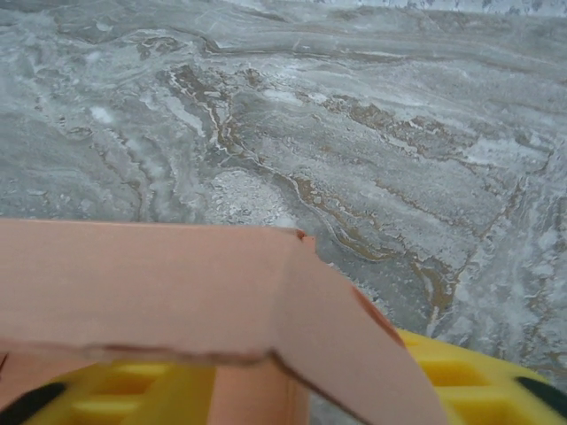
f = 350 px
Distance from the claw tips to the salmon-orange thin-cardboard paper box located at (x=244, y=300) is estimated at 5.3 centimeters.
